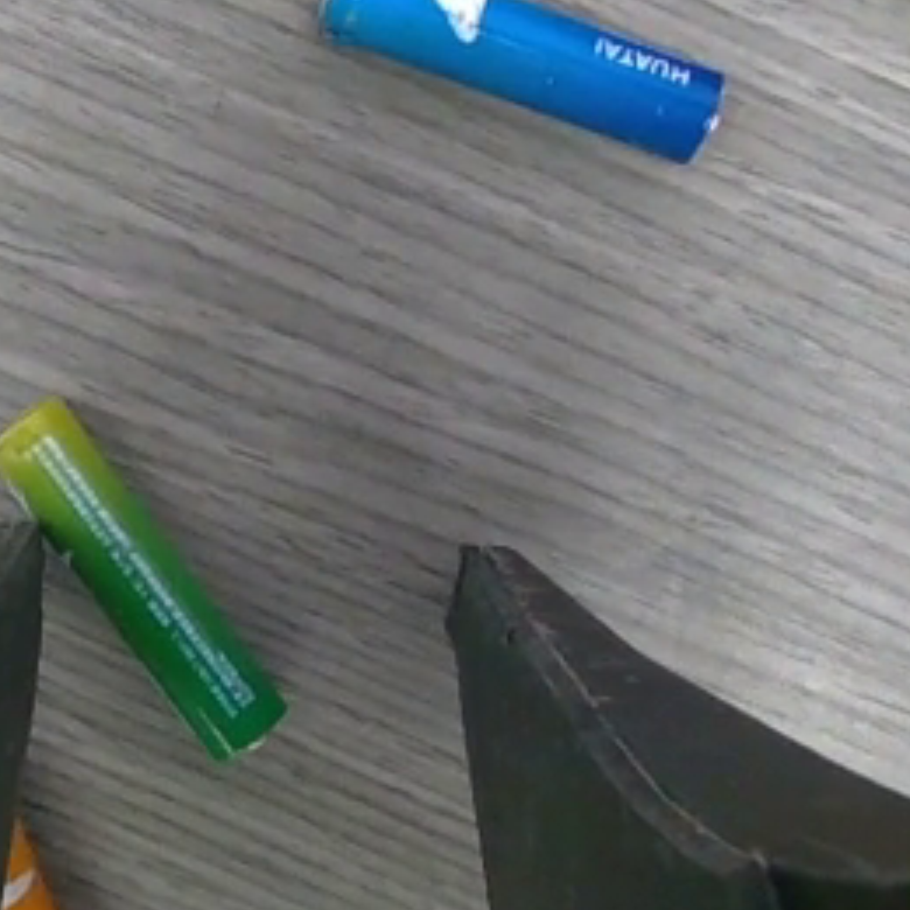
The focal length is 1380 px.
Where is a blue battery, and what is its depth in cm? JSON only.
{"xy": [467, 33], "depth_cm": 13.9}
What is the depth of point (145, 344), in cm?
15.2
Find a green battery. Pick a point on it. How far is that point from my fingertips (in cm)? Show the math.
Where the fingertips would meet: at (241, 574), depth ≈ 14.9 cm
Green battery: at (47, 460), depth ≈ 14.8 cm
Ahead = object depth − fingertip depth = 14.8 − 14.9 = -0.1 cm
Right of the fingertips ≈ -2.1 cm
Down from the fingertips ≈ -1.2 cm
Total distance = √(ahead² + right² + down²) = √((-0.1)² + (-2.1)² + (-1.2)²) = 2.4 cm
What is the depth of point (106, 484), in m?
0.149
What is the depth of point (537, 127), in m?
0.149
